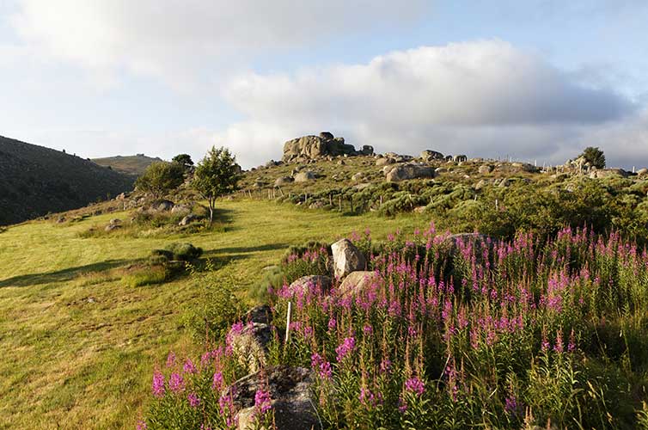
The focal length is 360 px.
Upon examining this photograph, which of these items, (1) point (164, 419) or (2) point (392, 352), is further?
(2) point (392, 352)

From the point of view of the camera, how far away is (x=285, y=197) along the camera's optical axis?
43.7 metres

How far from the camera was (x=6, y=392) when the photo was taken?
24.6 feet

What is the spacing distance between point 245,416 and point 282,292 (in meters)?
5.25

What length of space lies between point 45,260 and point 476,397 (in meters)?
25.8

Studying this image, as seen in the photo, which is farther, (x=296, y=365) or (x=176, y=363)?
(x=176, y=363)

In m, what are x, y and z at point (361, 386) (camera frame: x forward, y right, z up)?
(4.06, 0.42, -1.94)

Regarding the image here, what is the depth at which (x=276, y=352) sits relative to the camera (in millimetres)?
5965

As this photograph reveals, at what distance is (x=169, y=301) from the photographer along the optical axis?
41.9ft

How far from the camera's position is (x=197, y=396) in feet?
15.9

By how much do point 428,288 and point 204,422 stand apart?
484cm

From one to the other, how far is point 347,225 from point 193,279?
1201 centimetres

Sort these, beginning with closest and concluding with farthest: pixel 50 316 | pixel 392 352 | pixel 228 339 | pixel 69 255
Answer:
1. pixel 392 352
2. pixel 228 339
3. pixel 50 316
4. pixel 69 255

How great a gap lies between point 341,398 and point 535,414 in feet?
6.89

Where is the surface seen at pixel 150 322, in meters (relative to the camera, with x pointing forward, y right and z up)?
(11.01, -5.32, -3.29)

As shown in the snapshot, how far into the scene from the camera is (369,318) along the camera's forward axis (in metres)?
6.41

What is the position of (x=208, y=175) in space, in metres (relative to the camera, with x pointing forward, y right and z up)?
(29.33, -9.46, 3.27)

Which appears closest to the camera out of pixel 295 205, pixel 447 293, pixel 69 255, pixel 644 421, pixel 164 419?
pixel 644 421

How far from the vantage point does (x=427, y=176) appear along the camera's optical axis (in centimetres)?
5562

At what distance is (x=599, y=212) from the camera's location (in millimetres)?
14000

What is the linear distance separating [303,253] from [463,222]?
7002mm

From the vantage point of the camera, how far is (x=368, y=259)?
11.4 metres

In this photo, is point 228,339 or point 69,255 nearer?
point 228,339
